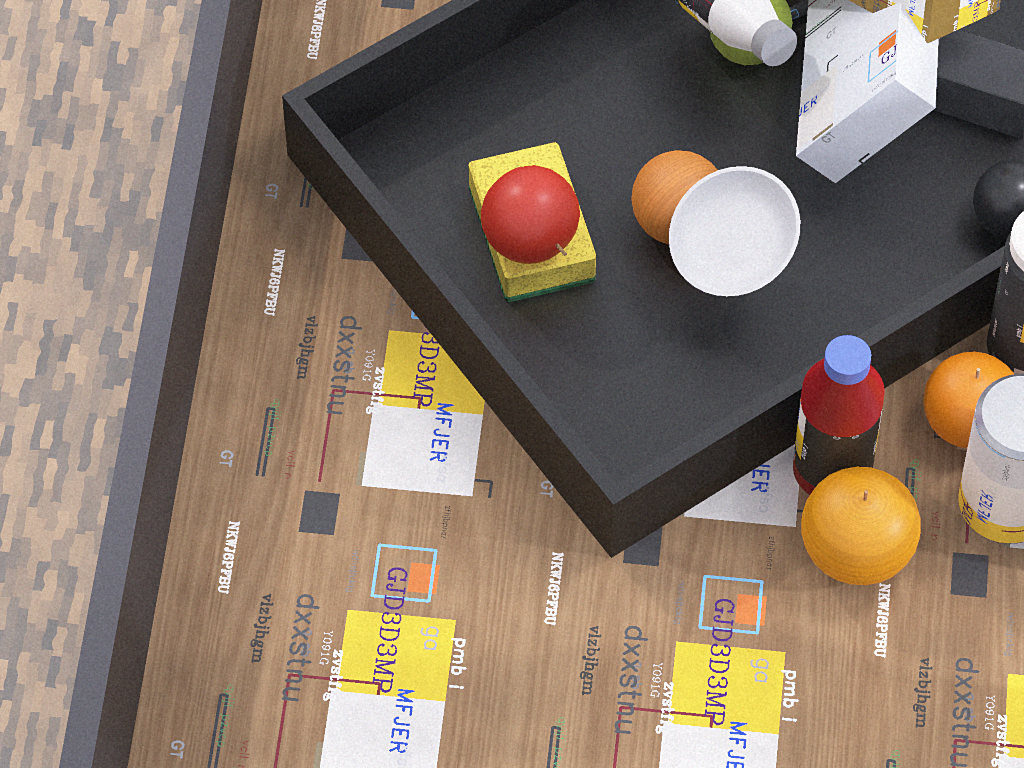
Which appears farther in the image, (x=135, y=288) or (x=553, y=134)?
(x=135, y=288)

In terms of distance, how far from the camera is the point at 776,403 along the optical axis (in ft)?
8.540

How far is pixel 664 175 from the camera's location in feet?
8.878

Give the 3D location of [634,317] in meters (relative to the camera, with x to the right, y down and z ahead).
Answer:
(0.086, -0.047, 2.722)

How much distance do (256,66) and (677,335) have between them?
0.381m

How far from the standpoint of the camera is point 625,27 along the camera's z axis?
2.850 meters

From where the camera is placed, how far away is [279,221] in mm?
2768

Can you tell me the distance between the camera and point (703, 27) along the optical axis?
2.850m

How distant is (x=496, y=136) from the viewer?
9.189 ft

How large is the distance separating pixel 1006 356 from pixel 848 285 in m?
0.129

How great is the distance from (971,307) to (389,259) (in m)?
0.405

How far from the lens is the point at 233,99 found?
9.054ft

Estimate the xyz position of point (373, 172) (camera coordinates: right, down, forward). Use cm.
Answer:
(-9.9, -15.1, 278.5)

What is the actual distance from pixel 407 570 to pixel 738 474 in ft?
0.774

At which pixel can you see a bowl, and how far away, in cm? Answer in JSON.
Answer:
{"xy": [734, 231], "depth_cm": 269.3}

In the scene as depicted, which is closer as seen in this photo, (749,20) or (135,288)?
(749,20)

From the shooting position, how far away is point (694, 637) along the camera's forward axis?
2.598 metres
